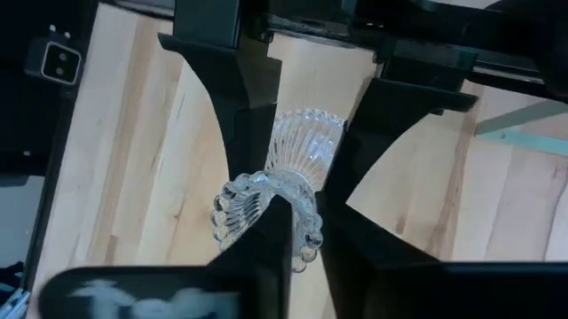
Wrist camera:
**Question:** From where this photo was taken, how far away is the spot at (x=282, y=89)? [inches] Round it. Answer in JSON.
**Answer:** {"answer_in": 14}

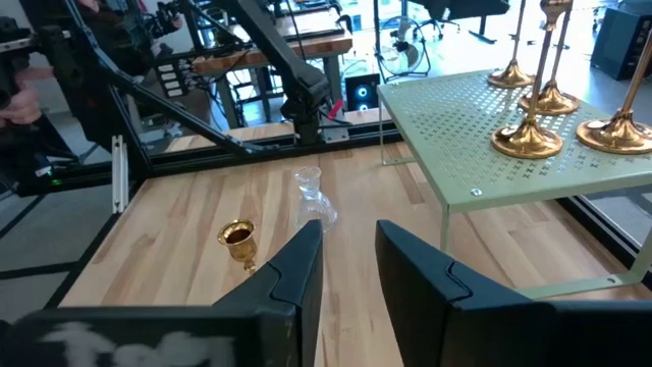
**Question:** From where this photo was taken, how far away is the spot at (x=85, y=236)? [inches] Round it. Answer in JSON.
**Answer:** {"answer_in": 23}

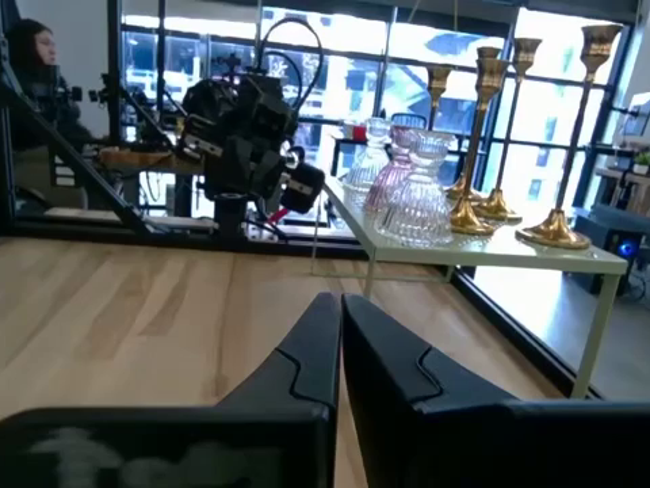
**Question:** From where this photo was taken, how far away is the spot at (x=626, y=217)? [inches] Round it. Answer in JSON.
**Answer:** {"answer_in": 129}

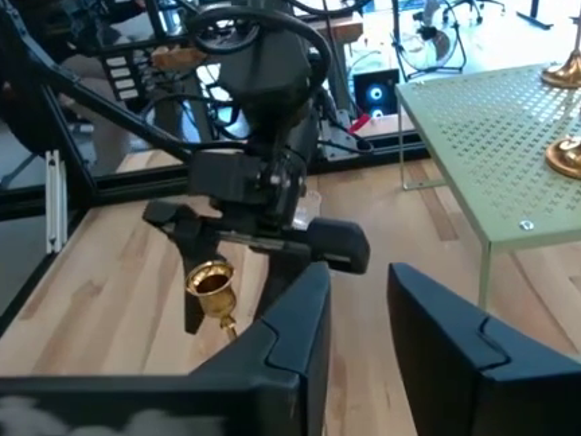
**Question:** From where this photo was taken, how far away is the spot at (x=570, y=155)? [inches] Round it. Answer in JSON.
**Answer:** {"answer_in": 13}

